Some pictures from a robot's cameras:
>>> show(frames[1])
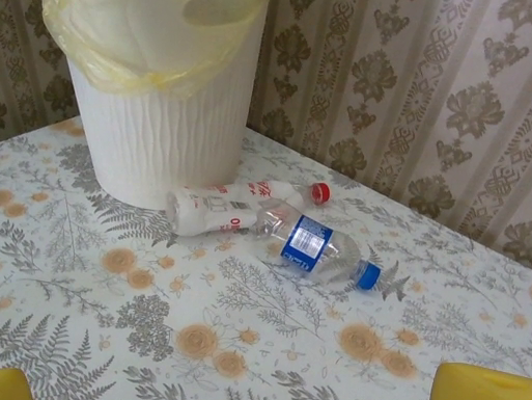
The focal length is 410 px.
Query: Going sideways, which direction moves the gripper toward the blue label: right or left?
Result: right
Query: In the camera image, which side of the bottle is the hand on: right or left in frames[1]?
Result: left
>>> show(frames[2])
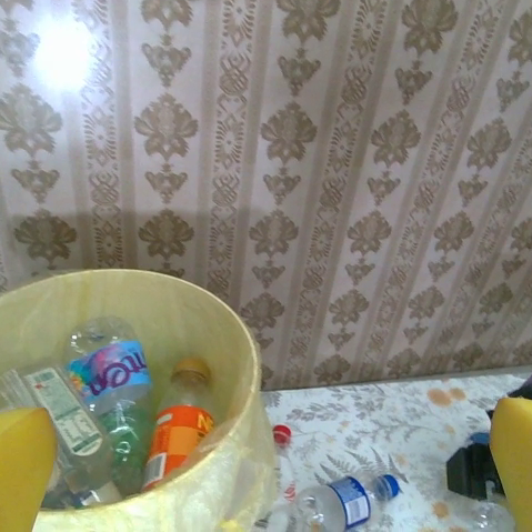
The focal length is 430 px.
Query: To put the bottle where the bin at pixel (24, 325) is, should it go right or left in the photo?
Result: left
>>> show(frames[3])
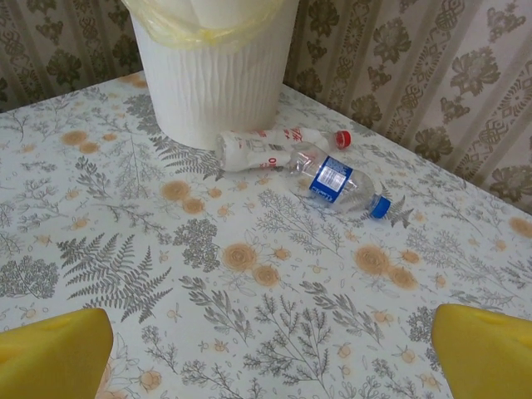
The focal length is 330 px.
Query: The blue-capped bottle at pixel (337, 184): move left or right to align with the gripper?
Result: left
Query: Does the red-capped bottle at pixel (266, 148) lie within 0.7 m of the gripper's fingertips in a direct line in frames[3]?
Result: yes
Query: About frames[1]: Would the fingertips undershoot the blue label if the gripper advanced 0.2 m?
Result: yes
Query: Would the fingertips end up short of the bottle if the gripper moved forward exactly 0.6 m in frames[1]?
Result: no
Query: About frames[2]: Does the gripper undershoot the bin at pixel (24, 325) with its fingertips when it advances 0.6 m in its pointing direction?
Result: no
